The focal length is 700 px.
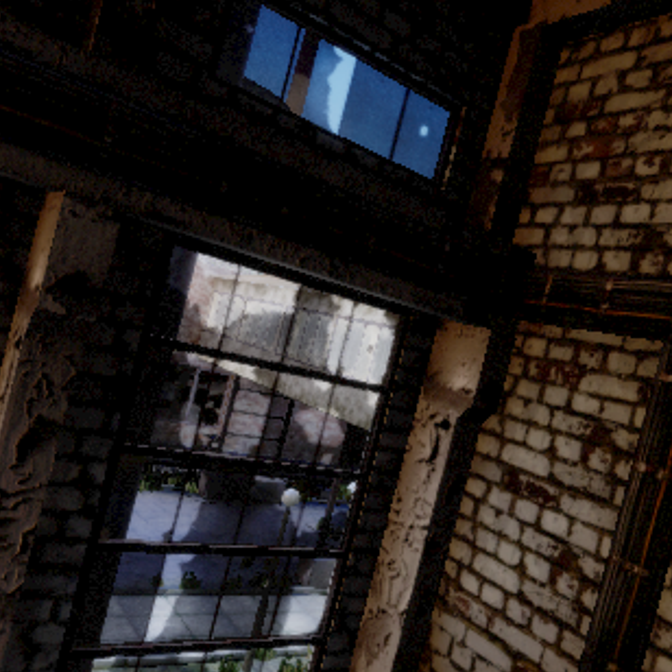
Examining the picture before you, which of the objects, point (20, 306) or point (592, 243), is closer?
point (20, 306)

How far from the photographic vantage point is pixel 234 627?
14963 mm

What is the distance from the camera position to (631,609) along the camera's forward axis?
5671mm

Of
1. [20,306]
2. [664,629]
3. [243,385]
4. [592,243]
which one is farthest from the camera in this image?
[243,385]

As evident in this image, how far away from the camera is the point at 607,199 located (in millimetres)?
7161

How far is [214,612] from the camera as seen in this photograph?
1557 centimetres

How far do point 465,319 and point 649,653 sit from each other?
12.5ft

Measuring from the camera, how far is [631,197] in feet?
22.6

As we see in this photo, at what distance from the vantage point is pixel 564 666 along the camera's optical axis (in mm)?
6250

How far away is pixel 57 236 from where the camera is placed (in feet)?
18.7

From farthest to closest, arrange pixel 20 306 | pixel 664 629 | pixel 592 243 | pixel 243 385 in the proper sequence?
1. pixel 243 385
2. pixel 592 243
3. pixel 20 306
4. pixel 664 629

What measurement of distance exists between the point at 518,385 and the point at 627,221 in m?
2.14

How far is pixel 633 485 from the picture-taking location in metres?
5.95

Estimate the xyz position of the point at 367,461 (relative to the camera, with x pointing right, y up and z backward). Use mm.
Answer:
(424, -1522, -8390)

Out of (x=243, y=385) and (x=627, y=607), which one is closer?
(x=627, y=607)

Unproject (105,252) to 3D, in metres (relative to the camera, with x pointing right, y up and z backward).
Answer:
(-1.68, 0.62, -5.85)

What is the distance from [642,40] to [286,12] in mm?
3728

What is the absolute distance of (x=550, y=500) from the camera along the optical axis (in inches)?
271

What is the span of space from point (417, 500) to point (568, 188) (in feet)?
13.2

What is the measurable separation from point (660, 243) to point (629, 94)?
6.13 feet

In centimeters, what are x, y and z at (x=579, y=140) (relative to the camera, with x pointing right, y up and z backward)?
(280, 223, -775)

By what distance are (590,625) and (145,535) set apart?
15.8 m
